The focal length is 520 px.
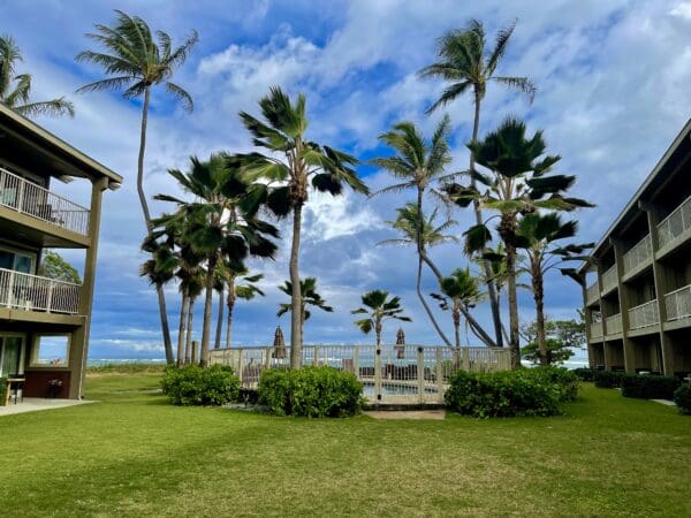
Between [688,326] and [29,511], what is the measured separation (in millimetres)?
17304

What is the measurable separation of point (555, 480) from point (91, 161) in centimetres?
1808

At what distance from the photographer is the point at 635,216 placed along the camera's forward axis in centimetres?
2150

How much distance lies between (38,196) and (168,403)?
8.31 meters

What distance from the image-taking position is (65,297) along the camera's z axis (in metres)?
18.1

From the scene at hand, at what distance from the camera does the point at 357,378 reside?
46.1 feet

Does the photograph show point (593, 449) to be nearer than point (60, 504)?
No

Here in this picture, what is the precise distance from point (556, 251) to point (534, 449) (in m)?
12.7

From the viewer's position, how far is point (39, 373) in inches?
730

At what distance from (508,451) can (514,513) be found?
3.19 meters

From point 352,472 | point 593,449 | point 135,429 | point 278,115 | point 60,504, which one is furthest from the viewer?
point 278,115

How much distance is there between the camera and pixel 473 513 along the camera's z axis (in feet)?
16.7

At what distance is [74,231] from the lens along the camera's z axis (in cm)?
1836

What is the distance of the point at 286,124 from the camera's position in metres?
16.2

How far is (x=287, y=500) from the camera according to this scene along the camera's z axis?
18.1 ft

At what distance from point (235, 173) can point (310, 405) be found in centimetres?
805

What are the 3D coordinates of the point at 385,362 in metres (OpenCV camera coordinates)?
(1.10, 2.85, 14.43)

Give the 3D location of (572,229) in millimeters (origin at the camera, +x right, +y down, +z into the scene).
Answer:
(8134, -1050, 18641)

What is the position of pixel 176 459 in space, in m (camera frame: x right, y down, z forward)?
(-2.40, 2.86, 7.41)

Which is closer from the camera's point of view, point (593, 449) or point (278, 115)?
point (593, 449)

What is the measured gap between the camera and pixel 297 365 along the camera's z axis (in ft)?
48.6

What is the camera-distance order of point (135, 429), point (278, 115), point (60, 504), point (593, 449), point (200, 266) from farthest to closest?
point (200, 266) → point (278, 115) → point (135, 429) → point (593, 449) → point (60, 504)
